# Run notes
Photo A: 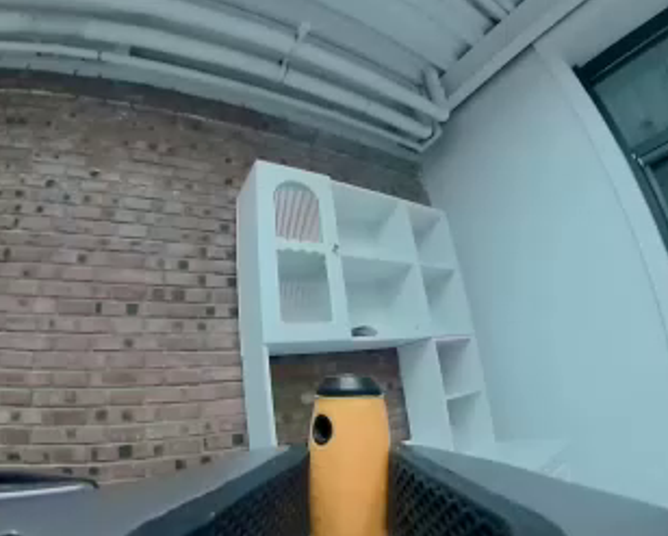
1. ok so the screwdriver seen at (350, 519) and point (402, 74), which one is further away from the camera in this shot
Point (402, 74).
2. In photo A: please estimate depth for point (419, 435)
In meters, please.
Approximately 1.27 m.
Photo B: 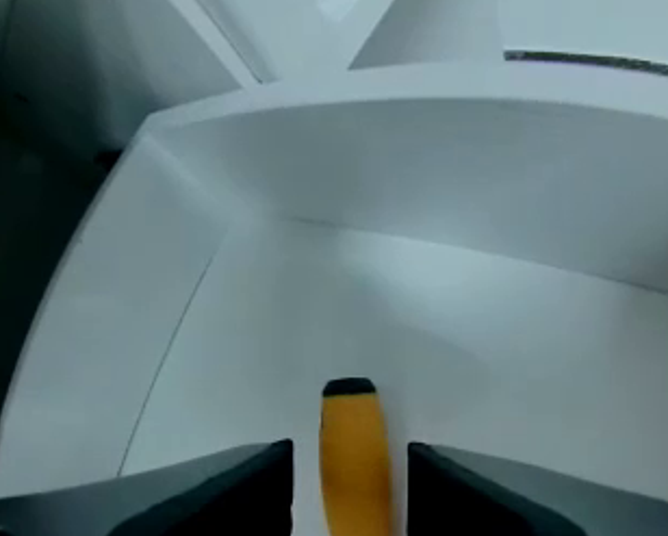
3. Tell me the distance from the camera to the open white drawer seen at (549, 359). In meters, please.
Approximately 0.11 m.
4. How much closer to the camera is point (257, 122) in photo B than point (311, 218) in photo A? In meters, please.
1.11 m.
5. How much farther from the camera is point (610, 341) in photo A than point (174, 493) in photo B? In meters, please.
1.07 m.
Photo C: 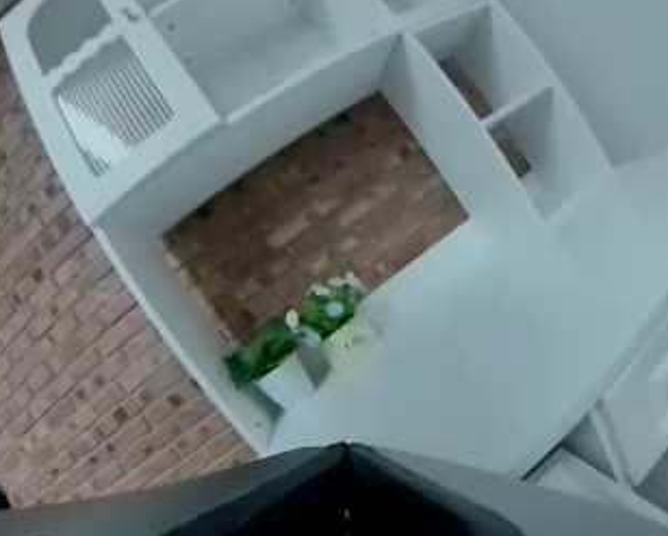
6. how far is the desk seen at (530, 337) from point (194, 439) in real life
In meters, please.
Approximately 0.88 m.
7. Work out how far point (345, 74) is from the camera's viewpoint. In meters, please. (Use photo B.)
Approximately 0.10 m.
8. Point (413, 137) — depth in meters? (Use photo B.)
Approximately 0.09 m.
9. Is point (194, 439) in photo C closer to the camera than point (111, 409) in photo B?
No.
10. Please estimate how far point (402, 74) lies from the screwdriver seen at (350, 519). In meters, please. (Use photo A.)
Approximately 2.36 m.
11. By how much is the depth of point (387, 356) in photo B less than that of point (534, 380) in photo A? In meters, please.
1.25 m.
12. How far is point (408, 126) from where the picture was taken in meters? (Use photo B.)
Approximately 0.09 m.
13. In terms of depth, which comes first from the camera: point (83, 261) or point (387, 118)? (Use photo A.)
Point (83, 261).
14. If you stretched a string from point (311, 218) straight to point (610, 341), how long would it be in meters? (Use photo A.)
Approximately 1.38 m.
